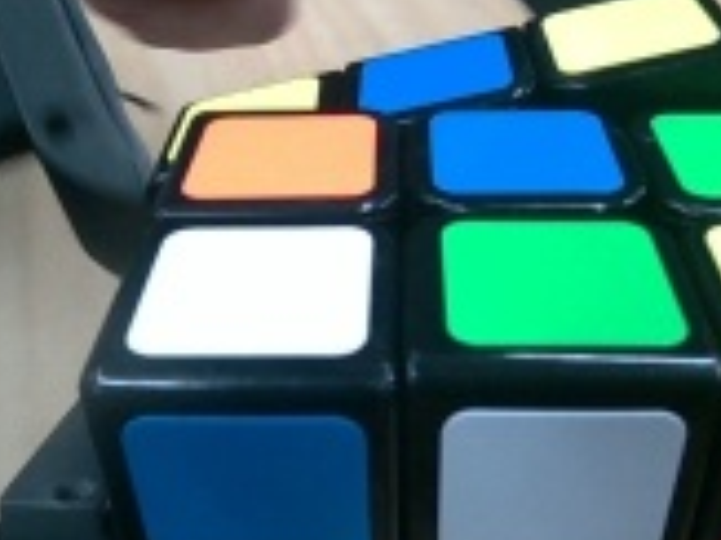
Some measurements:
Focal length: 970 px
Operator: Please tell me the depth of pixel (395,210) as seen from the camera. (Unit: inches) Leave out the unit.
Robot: 3
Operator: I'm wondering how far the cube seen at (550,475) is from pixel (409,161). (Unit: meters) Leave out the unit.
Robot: 0.03
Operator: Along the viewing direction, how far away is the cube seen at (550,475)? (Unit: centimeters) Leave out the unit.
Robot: 7
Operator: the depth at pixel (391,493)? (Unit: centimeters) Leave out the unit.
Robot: 7
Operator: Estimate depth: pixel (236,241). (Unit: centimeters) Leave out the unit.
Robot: 8
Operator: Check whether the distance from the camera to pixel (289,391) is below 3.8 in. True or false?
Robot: true
